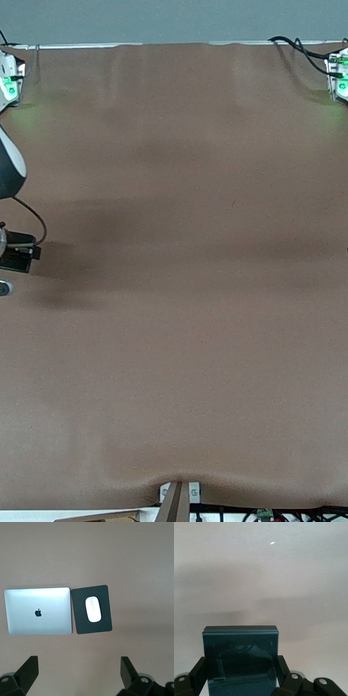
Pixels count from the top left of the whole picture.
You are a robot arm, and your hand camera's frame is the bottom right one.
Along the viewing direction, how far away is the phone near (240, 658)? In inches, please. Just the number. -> 5.2
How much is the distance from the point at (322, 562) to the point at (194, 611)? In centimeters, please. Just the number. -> 21.0
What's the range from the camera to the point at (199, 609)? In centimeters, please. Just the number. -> 21.7
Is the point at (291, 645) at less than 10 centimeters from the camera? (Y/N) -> N
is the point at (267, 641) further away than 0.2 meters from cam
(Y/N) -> N
